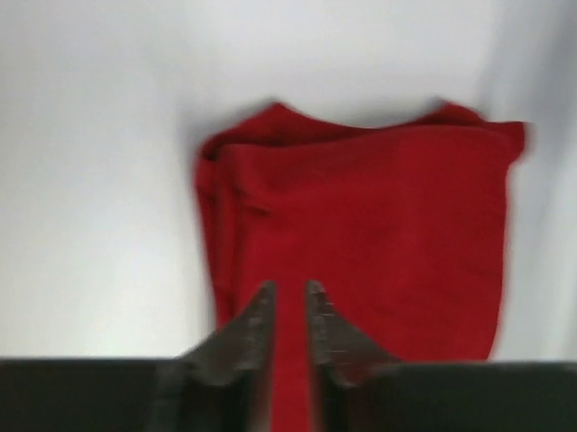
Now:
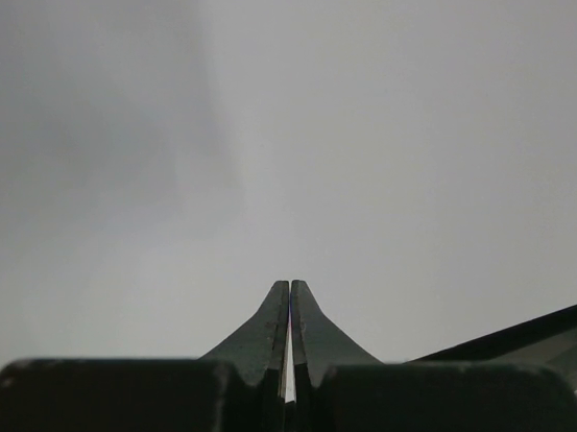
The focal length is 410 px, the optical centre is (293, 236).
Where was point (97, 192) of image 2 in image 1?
out of view
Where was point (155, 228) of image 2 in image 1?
out of view
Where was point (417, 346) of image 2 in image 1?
out of view
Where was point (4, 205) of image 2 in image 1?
out of view
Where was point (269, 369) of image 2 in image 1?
on the gripper
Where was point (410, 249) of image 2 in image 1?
out of view
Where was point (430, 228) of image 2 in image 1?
out of view
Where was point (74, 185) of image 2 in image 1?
out of view
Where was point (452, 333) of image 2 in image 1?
out of view
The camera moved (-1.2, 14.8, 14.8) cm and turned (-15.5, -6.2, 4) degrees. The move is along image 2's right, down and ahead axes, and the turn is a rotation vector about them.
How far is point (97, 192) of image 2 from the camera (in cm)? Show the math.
Same point in image 1: out of view, so can't triangulate
Depth by eye ≈ 18.3 cm
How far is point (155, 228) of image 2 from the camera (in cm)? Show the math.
Same point in image 1: out of view, so can't triangulate
Depth by eye ≈ 20.1 cm
